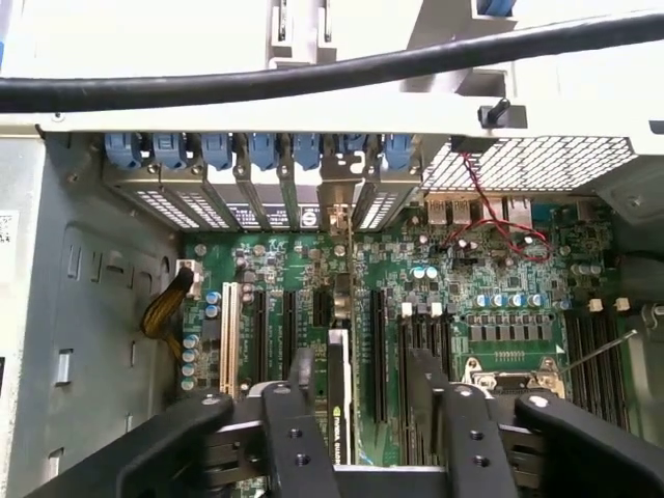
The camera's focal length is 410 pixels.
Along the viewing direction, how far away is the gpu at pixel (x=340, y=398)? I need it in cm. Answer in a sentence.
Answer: In this image, the depth of the gpu at pixel (x=340, y=398) is roughly 20.7 cm.
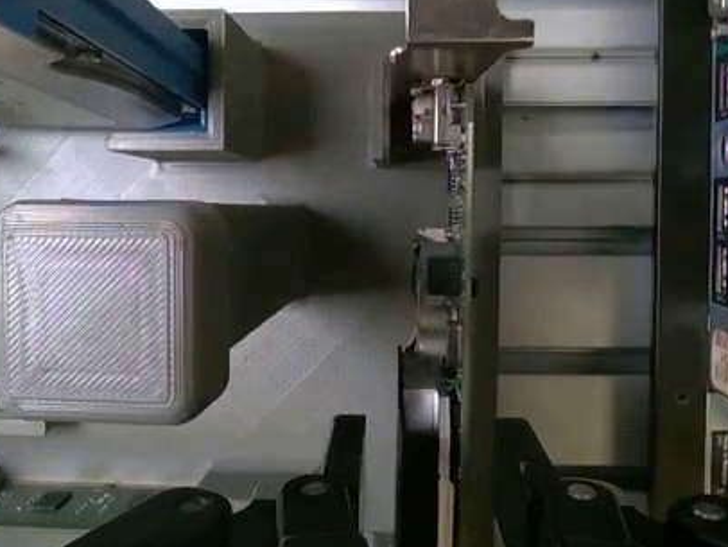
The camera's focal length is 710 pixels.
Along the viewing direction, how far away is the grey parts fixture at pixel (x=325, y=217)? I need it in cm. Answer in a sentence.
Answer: In this image, the depth of the grey parts fixture at pixel (x=325, y=217) is roughly 22.8 cm.
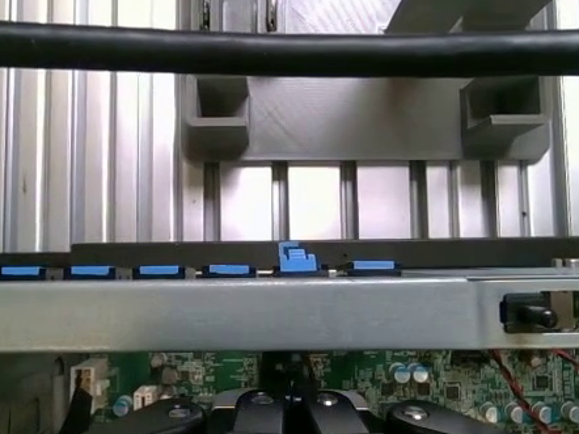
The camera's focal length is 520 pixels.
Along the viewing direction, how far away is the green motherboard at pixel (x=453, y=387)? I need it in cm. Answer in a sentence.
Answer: In this image, the depth of the green motherboard at pixel (x=453, y=387) is roughly 27.2 cm.
